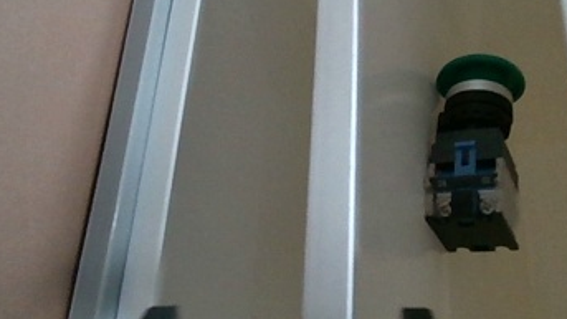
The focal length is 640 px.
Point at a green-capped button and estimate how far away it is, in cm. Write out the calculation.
Pixel: (480, 65)
Endpoints: (439, 72), (525, 78)
Apparent span = √((525 − 439)² + (78 − 72)²) = 86 px
Physical span ≈ 3.7 cm
Distance = focal length × physical span / apparent span = 640 × 3.7 / 86 = 27.5 cm
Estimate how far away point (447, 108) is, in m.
0.276
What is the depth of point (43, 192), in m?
0.186
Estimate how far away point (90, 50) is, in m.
0.213
